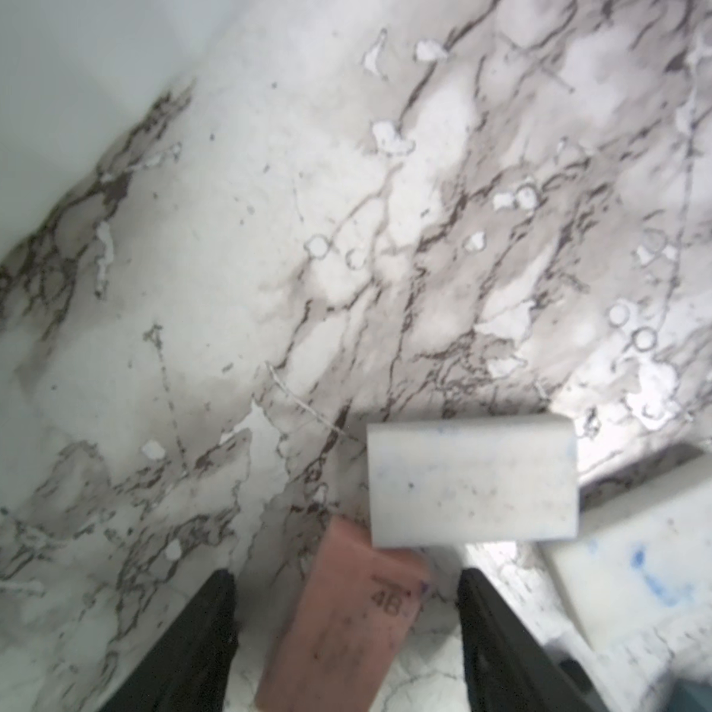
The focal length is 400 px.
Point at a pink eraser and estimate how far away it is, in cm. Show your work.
Pixel: (358, 606)
Edge pixels: (295, 612), (395, 655)
Size in pixels = sqrt((395 - 295)^2 + (655 - 612)^2) = 109 px
Physical size: about 2.2 cm
Distance from the camera = focal length * physical size / size in pixels = 400 * 2.2 / 109 = 8.1 cm
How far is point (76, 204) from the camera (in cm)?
8.2
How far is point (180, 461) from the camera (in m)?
0.087
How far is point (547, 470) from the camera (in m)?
0.080
